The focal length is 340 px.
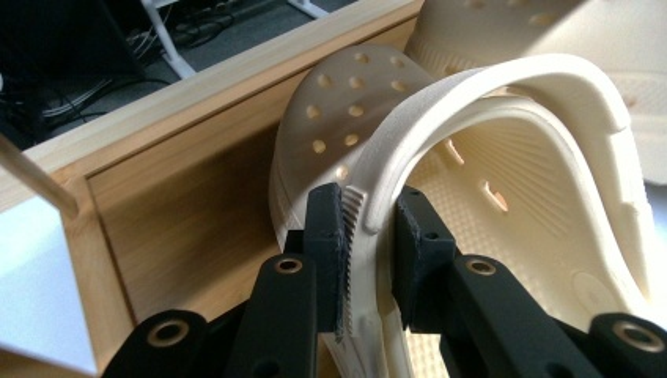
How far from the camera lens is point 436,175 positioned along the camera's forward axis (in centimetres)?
18.1

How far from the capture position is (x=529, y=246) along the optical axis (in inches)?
5.83

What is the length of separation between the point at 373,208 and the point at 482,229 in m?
0.106

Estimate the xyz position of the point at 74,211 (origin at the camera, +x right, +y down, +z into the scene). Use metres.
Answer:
(-0.166, 0.014, 0.217)

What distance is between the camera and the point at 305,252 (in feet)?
0.247

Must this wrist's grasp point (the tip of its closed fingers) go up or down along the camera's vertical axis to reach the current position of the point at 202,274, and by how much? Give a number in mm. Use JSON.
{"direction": "down", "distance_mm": 40}

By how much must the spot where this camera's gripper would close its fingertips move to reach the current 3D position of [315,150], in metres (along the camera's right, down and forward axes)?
(-0.018, -0.025, 0.037)

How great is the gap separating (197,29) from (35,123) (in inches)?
39.40

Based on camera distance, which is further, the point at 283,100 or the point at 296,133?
the point at 283,100

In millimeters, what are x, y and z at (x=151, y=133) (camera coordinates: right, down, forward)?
(-139, -43, 261)

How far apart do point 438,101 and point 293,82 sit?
22.2cm

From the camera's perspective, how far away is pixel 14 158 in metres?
0.185

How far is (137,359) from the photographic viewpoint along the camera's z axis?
0.050 metres

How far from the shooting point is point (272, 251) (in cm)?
19.2

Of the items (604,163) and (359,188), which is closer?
(359,188)

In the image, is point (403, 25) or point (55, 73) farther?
point (55, 73)

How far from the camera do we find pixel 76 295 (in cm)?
19.1

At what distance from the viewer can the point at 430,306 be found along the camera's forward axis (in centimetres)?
7.5

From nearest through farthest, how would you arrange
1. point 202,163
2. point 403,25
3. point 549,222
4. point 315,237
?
point 315,237, point 549,222, point 202,163, point 403,25

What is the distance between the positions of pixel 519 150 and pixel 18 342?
259mm

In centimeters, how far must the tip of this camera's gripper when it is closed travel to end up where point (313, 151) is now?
4.8

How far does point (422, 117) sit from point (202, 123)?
8.74 inches

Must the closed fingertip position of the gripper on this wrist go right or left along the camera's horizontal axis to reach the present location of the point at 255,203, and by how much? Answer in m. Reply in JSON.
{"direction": "left", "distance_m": 0.058}

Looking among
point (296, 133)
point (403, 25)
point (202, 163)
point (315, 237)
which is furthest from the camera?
point (403, 25)

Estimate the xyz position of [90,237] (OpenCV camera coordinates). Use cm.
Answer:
(-14.8, 2.9, 20.6)

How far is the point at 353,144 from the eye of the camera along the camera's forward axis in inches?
5.82
